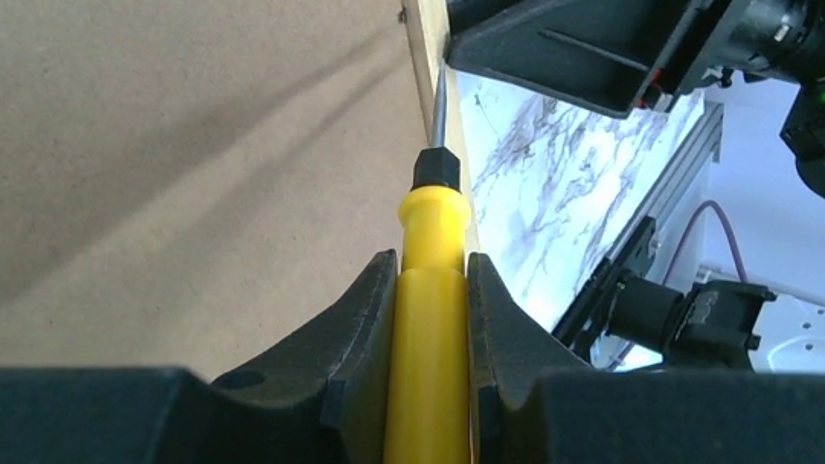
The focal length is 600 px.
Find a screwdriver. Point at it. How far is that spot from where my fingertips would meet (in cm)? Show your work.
Where the fingertips would meet: at (434, 266), depth ~ 14.9 cm
Screwdriver: at (427, 418), depth ~ 4.3 cm
Ahead = object depth - fingertip depth = 4.3 - 14.9 = -10.6 cm
Right of the fingertips ~ 0.4 cm
Down from the fingertips ~ -0.2 cm
Total distance = sqrt(ahead**2 + right**2 + down**2) = sqrt((-10.6)**2 + 0.4**2 + (-0.2)**2) = 10.6 cm
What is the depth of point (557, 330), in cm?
51.8
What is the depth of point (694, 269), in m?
0.873
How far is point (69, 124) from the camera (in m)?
0.136
